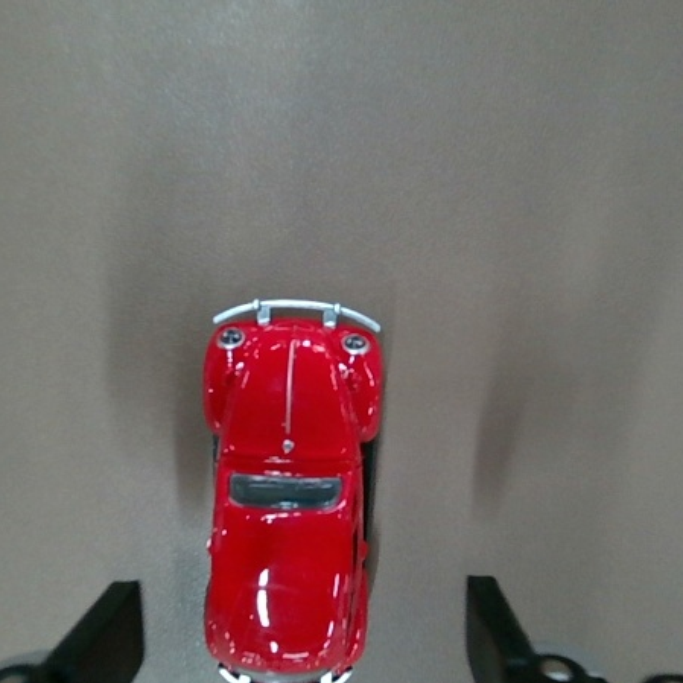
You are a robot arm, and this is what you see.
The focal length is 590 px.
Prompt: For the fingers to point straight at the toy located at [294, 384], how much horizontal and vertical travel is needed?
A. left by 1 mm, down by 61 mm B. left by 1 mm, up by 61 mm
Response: B.

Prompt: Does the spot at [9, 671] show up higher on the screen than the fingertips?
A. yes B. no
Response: B.

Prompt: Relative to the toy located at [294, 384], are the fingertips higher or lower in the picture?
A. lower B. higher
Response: A.

